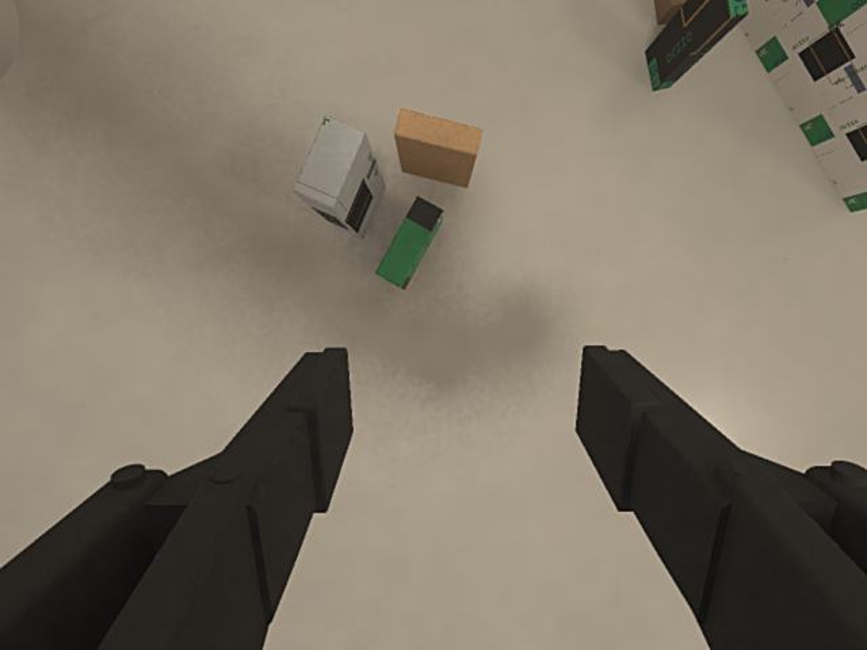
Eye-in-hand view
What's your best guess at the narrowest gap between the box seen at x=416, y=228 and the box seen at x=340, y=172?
0.022 m
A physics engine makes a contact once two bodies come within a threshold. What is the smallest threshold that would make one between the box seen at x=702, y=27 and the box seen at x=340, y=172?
0.186 m
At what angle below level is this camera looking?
88°
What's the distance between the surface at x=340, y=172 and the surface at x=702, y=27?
0.208 m
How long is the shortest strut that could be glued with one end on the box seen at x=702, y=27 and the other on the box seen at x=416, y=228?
0.162 m
